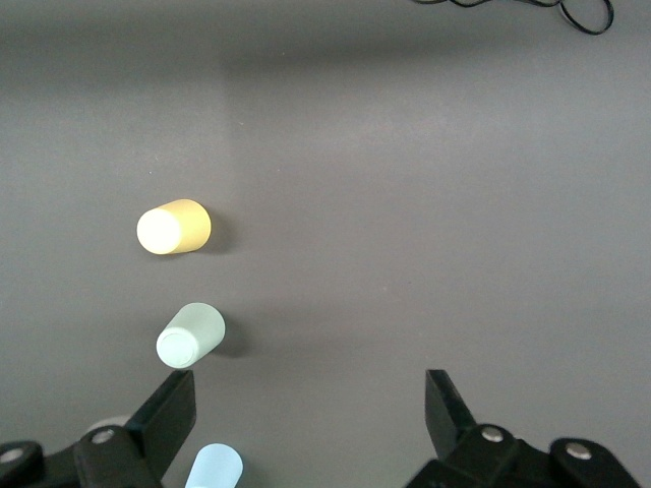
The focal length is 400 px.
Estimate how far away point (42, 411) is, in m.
0.615
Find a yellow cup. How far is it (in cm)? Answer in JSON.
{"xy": [175, 228], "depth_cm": 48.6}
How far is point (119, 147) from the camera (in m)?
0.553
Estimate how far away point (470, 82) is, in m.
0.530
